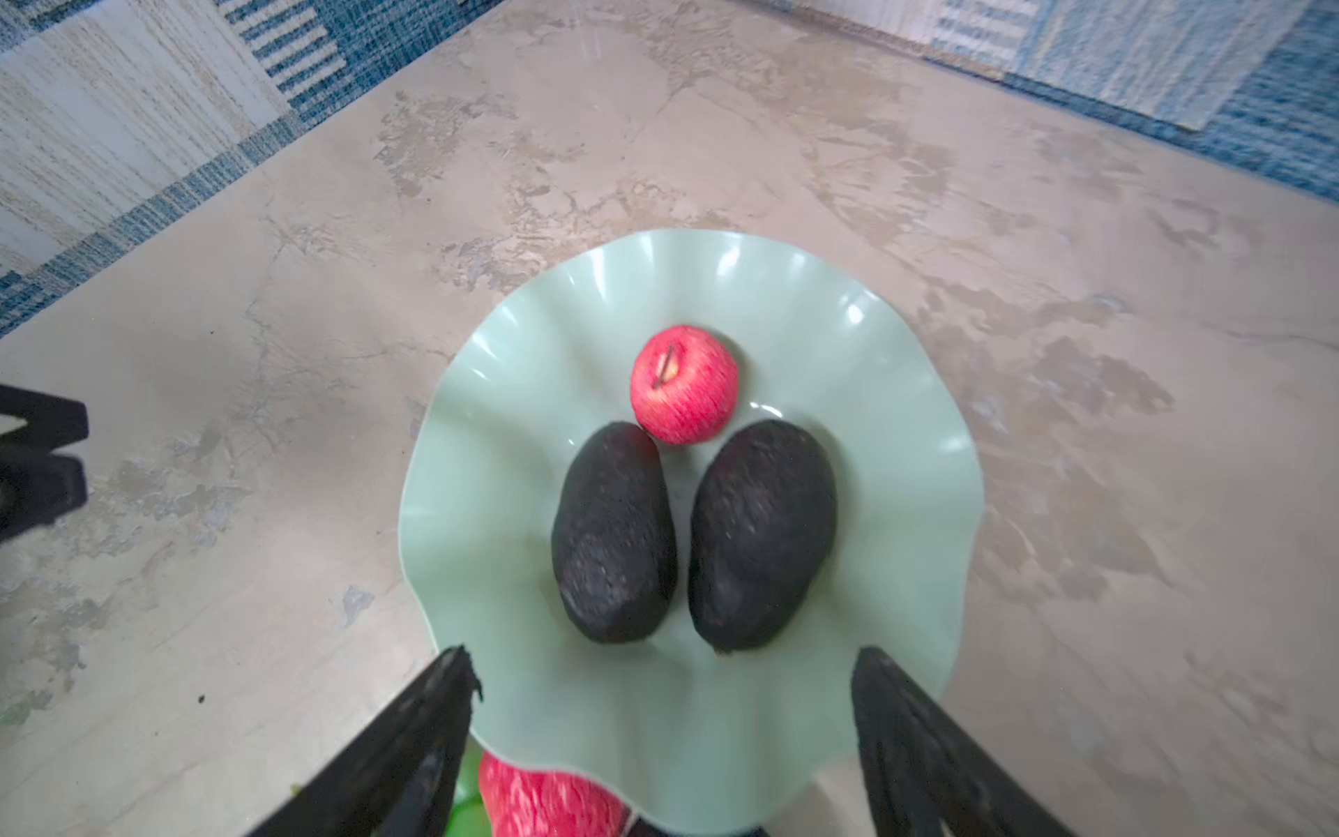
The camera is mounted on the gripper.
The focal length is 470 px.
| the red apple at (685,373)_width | 51 mm |
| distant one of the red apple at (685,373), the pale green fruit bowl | The red apple |
